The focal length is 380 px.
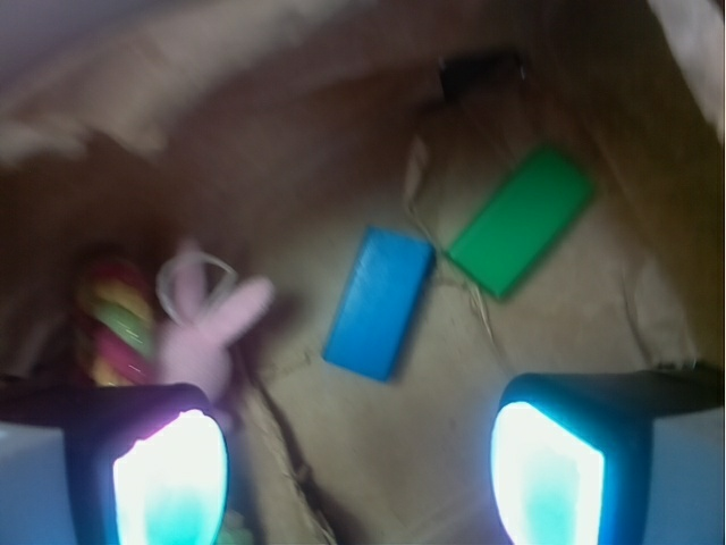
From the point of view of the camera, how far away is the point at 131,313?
0.430 ft

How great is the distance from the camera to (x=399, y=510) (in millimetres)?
163

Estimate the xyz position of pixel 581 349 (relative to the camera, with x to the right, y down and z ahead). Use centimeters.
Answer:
(10.6, 3.2, 16.3)

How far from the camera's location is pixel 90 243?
0.146 meters

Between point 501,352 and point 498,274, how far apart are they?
3.9cm

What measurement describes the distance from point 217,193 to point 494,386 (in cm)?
15.4

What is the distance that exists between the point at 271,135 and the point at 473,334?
0.419 ft

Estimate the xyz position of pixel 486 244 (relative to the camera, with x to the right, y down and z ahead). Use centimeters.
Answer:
(6.0, -1.4, 15.7)

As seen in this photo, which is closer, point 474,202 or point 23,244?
point 23,244

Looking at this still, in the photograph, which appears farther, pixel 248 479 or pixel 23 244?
pixel 248 479

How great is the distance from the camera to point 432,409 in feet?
0.556

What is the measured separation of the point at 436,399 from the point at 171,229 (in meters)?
0.144

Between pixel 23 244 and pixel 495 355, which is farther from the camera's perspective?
pixel 495 355

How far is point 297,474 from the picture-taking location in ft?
0.550

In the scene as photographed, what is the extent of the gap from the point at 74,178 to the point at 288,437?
138 millimetres

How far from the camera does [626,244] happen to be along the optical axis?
15.9cm

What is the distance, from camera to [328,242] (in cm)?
18.5

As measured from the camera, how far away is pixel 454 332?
17.4 cm

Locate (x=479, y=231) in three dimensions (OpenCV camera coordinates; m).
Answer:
(0.057, -0.020, 0.157)

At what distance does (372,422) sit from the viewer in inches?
6.76

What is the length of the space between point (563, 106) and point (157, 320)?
0.186 meters
